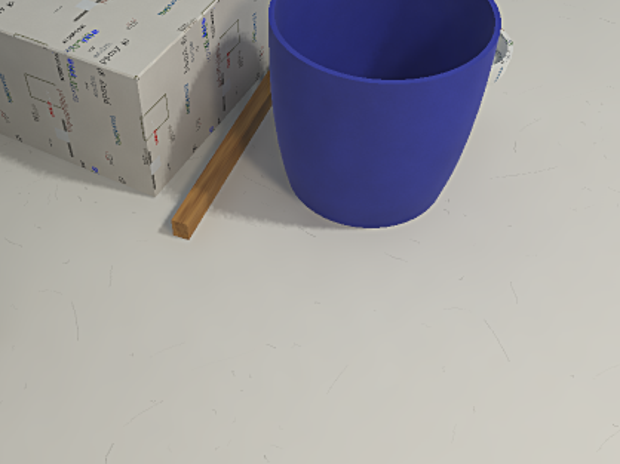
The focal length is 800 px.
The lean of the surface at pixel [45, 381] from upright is 90°.
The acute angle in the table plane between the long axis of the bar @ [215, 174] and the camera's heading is 18°.
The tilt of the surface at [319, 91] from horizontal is 90°.
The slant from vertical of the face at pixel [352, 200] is 10°.
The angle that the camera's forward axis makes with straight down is 41°.
